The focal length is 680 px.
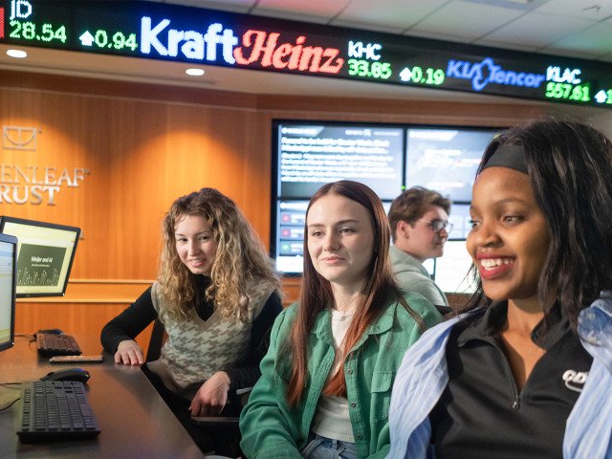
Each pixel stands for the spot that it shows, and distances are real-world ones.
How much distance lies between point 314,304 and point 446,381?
750 mm

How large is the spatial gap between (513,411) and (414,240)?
242 centimetres

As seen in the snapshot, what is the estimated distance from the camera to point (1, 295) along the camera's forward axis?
211cm

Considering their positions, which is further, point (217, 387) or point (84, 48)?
point (84, 48)

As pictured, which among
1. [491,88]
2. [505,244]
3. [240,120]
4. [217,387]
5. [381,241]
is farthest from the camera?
[240,120]

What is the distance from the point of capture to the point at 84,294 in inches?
203

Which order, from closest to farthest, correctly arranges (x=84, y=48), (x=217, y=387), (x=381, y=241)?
(x=381, y=241) < (x=217, y=387) < (x=84, y=48)

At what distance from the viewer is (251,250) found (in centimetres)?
284

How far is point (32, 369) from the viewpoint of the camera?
7.70 ft

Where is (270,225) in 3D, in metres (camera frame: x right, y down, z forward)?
(-0.29, -0.03, 5.51)

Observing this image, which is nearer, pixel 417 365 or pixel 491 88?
pixel 417 365

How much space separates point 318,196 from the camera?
202cm

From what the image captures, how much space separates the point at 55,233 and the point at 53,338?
22.8 inches

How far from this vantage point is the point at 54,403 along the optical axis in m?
1.69

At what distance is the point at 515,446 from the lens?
114 cm

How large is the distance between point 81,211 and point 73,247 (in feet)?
6.17

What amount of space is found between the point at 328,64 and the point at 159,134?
1722 mm

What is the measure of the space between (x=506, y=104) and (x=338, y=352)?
4.44 meters

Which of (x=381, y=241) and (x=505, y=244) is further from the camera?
(x=381, y=241)

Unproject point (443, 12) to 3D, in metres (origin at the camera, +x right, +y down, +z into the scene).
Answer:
(0.88, -1.39, 4.35)

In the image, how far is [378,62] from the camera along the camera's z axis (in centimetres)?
436

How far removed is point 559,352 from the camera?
1150mm

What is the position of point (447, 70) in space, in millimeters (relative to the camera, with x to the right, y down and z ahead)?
(944, -1065, 4539)
